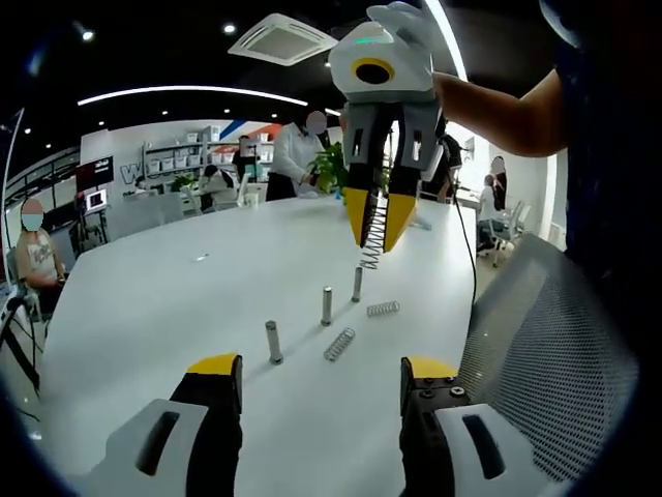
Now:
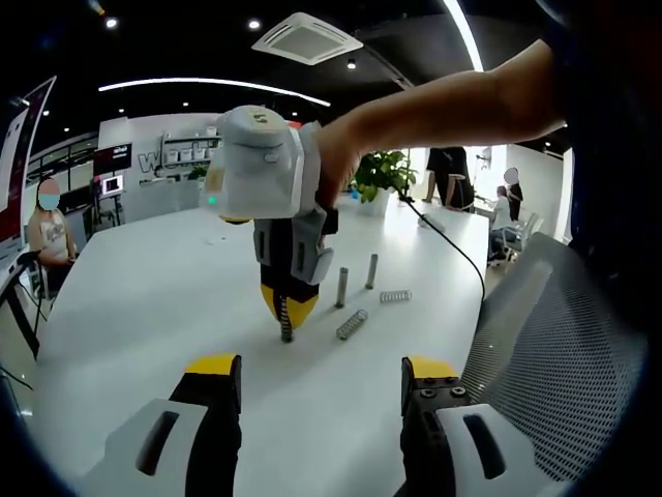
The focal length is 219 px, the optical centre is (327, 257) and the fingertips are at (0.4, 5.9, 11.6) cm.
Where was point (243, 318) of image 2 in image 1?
[235, 336]
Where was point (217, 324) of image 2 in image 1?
[209, 347]
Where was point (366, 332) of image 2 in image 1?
[355, 348]
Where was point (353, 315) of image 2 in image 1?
[340, 334]
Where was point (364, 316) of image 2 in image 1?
[351, 334]
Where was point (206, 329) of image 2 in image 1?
[199, 353]
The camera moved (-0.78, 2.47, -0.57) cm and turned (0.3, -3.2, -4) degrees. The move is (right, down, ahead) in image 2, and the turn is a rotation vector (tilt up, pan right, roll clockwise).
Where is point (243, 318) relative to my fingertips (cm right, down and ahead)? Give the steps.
In image 1: (235, 336)
Lens distortion: too large to triangulate
Depth ≈ 26.6 cm
Right of the camera ≈ -11.0 cm
Down from the camera ≈ 8.1 cm
Offset = (right, down, depth) - fingertips = (-11.0, 8.1, 26.6) - (0.4, 5.9, 11.6) = (-11.4, 2.2, 15.0) cm
Between the fingers? no
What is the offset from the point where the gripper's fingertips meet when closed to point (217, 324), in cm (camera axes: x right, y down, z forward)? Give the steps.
In image 1: (209, 347)
Lens distortion: too large to triangulate
Depth ≈ 24.7 cm
Right of the camera ≈ -14.1 cm
Down from the camera ≈ 8.7 cm
Offset = (right, down, depth) - fingertips = (-14.1, 8.7, 24.7) - (0.4, 5.9, 11.6) = (-14.5, 2.8, 13.1) cm
Between the fingers? no
